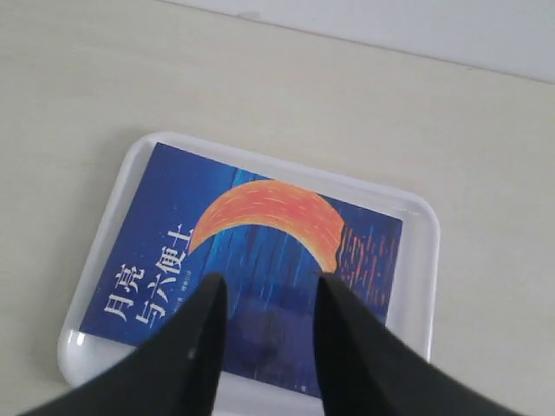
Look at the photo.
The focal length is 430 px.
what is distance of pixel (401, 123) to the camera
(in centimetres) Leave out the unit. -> 39.1
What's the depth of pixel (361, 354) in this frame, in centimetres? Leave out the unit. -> 7.7
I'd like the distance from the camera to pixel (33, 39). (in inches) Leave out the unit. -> 14.3
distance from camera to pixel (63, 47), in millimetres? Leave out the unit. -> 366
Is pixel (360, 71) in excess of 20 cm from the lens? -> yes
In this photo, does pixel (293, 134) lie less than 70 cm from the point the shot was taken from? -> yes
